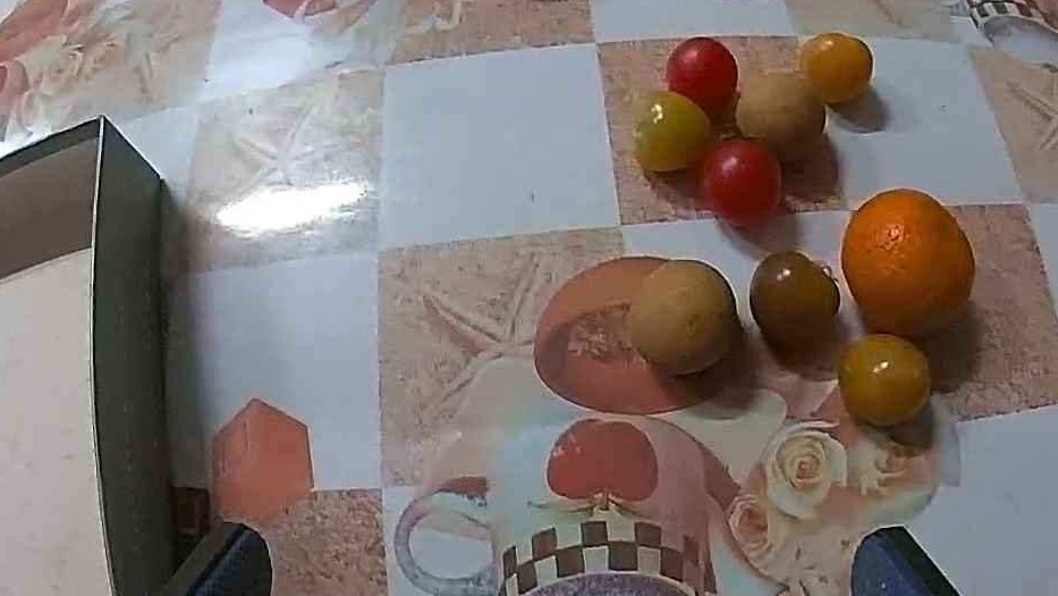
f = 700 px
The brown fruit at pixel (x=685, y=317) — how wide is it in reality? Just about 1.0 inches.
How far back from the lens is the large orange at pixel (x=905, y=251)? About 5.9 inches from the camera.
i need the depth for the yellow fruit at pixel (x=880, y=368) 6.1 inches or so.
